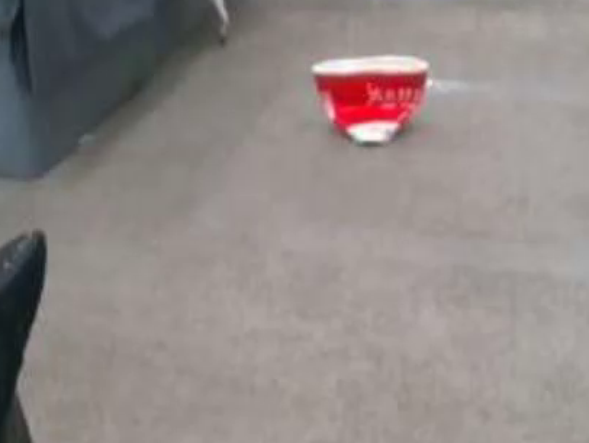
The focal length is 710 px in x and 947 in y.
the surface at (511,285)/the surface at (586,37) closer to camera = the surface at (511,285)
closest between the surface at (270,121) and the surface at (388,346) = the surface at (388,346)
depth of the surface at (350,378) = 0.63 m
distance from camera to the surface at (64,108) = 1.00 m
